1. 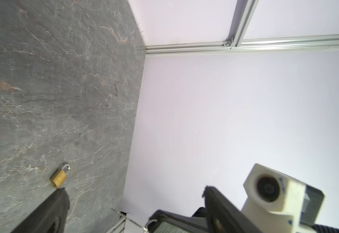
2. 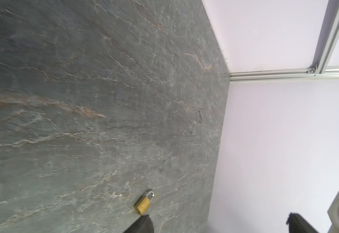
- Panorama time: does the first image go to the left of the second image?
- No.
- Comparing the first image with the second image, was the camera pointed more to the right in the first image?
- Yes.
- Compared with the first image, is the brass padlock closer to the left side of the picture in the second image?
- No.
